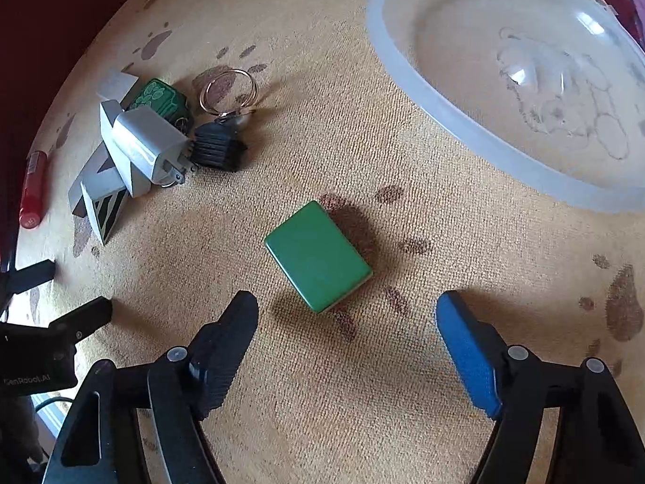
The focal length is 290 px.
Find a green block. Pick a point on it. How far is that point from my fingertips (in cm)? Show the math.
Where the fingertips would meet: pixel (351, 297), depth ≈ 12.9 cm
Green block: pixel (309, 247), depth ≈ 12.4 cm
Forward = object depth − fingertip depth = 12.4 − 12.9 = -0.5 cm
Right of the fingertips ≈ -1.8 cm
Down from the fingertips ≈ -2.3 cm
Total distance = √(forward² + right² + down²) = √((-0.5)² + (-1.8)² + (-2.3)²) = 3.0 cm
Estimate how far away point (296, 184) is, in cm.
15.0
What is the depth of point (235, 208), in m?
0.150
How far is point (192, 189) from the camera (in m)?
0.157
